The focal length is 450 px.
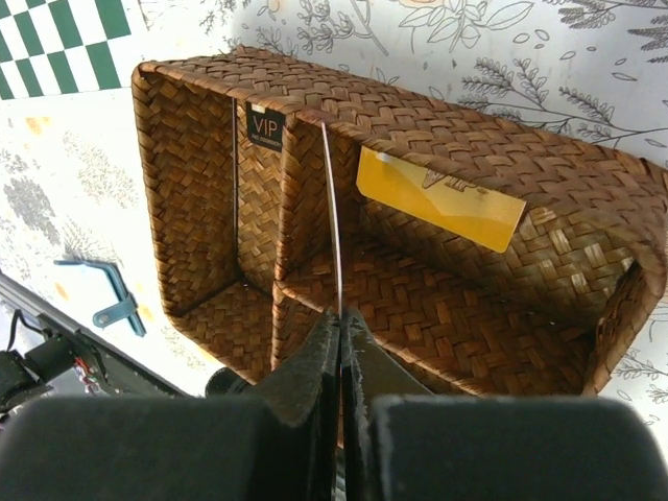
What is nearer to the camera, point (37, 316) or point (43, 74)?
point (43, 74)

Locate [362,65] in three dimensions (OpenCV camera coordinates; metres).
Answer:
(0.016, -0.101, 0.247)

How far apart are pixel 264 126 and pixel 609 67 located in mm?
190

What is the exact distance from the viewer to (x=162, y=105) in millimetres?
261

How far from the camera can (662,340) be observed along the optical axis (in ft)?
0.709

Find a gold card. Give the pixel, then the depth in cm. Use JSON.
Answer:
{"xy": [331, 209], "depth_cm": 25.2}

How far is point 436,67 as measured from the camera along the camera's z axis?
22.4cm

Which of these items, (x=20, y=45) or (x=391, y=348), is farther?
(x=20, y=45)

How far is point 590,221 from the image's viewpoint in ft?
0.457

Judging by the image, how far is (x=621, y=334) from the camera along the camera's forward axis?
0.496 ft

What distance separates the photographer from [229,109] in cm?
30.6

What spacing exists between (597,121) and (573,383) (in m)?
0.119

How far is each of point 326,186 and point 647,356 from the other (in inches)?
7.34

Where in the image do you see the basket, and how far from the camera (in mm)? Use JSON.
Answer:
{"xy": [545, 168], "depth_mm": 167}

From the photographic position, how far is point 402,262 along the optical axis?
27.1 centimetres

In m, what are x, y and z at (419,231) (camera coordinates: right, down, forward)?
(0.051, -0.012, 0.269)

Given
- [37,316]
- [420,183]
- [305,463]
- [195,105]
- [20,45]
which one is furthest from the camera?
[37,316]

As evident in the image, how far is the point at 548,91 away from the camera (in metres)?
0.200

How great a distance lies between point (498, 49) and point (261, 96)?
11.0 centimetres
